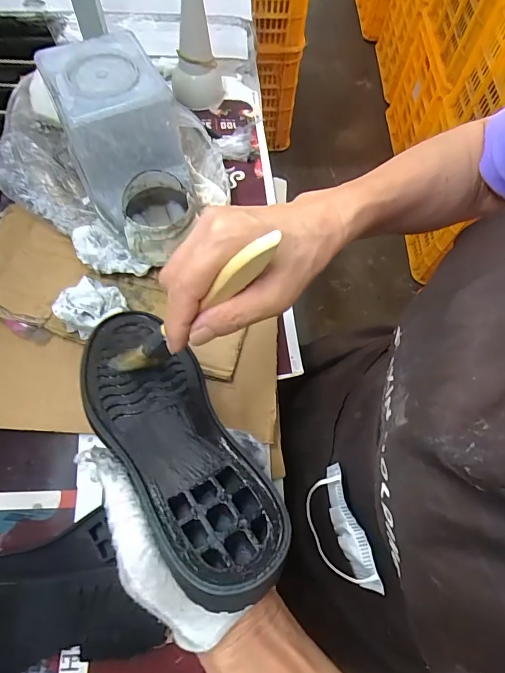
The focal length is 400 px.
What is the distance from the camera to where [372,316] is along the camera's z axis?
4.516ft

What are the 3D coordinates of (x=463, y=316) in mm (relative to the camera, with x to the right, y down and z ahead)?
(100, -9, 192)

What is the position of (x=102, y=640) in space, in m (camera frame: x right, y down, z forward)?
(-0.109, 0.220, 0.293)

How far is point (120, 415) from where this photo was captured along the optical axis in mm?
249

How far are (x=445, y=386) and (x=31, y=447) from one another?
35.1 cm

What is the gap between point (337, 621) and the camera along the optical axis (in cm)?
35.1

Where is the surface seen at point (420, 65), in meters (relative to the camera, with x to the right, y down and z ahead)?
(0.588, -0.950, 1.420)

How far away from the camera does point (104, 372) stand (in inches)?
10.86

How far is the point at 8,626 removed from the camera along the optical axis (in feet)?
0.968

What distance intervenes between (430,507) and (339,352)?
0.320m

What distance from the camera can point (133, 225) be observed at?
1.252ft

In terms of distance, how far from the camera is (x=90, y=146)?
360 millimetres

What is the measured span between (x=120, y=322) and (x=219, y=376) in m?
0.109

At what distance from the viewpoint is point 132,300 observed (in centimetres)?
41.0

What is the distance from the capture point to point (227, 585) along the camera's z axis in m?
0.173

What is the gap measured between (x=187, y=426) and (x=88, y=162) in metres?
0.273

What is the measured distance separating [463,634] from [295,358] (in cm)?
26.0

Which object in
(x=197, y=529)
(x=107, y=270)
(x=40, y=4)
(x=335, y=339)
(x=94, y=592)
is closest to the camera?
(x=197, y=529)

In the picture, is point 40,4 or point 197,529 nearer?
point 197,529

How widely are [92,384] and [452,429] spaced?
212mm

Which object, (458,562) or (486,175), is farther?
(486,175)

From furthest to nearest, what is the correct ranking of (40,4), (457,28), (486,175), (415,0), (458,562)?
(415,0)
(457,28)
(40,4)
(486,175)
(458,562)

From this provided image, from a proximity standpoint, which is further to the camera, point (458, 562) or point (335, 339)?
point (335, 339)
